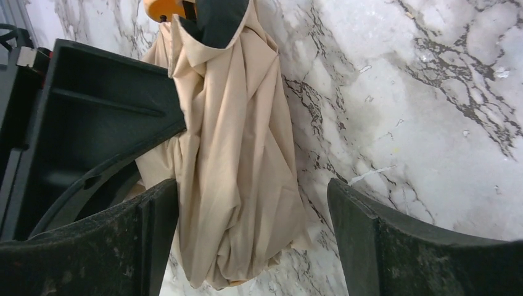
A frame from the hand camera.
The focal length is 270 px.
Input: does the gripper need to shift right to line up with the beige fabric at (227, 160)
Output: no
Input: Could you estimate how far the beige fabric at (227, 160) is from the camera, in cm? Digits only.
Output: 11.9
